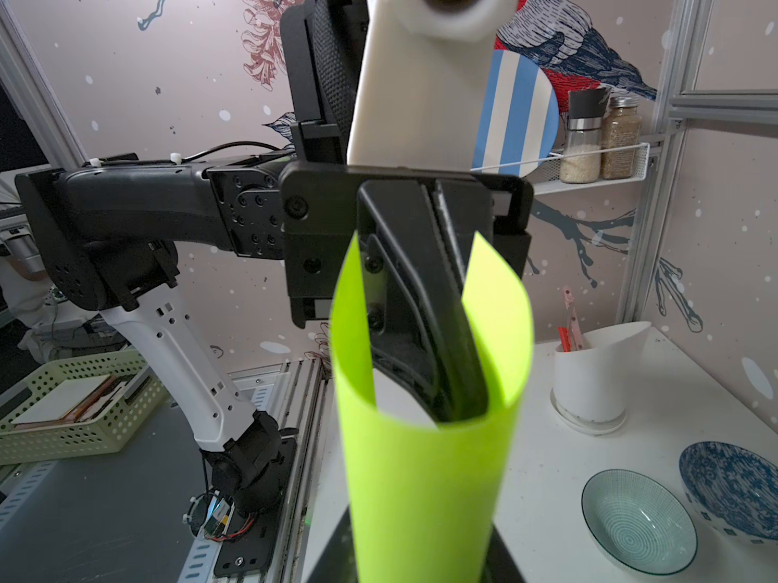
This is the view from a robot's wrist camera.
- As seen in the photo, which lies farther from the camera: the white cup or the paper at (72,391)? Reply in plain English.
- Comparing the paper at (72,391) and the white cup, the more distant object is the paper.
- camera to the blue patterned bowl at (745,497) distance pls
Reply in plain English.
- The camera is separated from the blue patterned bowl at (745,497) by 44.2 cm.
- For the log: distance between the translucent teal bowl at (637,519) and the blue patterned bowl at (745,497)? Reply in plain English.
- The distance of the translucent teal bowl at (637,519) from the blue patterned bowl at (745,497) is about 14.9 cm.
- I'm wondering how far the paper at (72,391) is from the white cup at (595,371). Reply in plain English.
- The distance of the white cup at (595,371) from the paper at (72,391) is about 104.3 cm.
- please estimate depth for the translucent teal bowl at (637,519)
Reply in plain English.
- In this image, the depth of the translucent teal bowl at (637,519) is roughly 42.5 cm.
